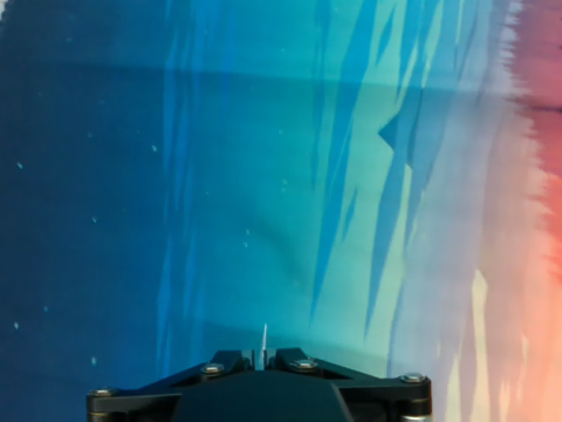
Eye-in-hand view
If I'm looking through this camera, how far away is point (554, 144)? In inches, please. No need to be exact.
Approximately 14 inches
If I'm looking through this camera, how far away is point (87, 338)? In inches, please. No need to be exact.
Approximately 13 inches
If I'm looking through this camera, how far away is point (477, 277)? In inches, please. No need to be exact.
Approximately 13 inches
If I'm looking through this camera, how far away is point (124, 294)? In inches, please. No need to be exact.
Approximately 14 inches
